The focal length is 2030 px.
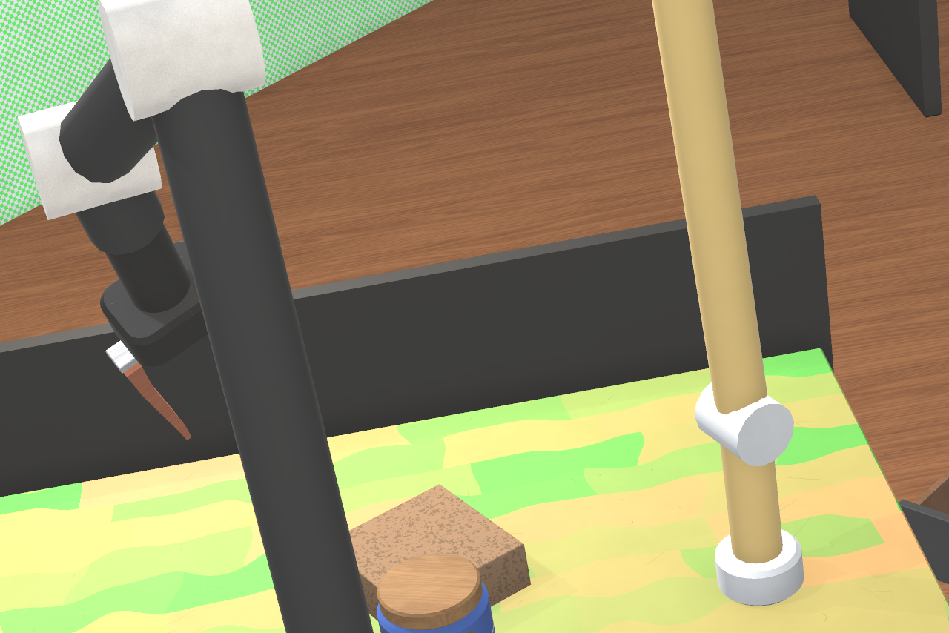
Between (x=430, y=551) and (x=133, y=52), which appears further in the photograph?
(x=430, y=551)

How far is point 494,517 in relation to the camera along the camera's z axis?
183.5cm

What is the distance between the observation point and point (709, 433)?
1620 millimetres

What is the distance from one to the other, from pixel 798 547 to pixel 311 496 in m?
0.666

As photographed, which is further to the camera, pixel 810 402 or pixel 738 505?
pixel 810 402

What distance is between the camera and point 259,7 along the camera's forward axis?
4.442 meters

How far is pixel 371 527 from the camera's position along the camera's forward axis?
1.773 meters

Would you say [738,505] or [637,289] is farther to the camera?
[637,289]

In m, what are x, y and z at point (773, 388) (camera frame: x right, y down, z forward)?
(0.287, 0.069, 1.951)

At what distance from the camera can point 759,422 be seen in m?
1.584

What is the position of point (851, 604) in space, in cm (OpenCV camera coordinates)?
(30.6, 23.4, 165.1)

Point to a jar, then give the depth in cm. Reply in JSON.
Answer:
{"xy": [434, 597], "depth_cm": 150.3}

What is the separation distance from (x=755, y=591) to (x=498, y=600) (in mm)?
219

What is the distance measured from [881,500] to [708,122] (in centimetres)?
46.5

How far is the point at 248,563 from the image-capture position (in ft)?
6.007

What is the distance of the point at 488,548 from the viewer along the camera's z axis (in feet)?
5.639

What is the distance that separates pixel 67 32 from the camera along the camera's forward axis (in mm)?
4090

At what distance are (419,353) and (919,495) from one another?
1.108 meters
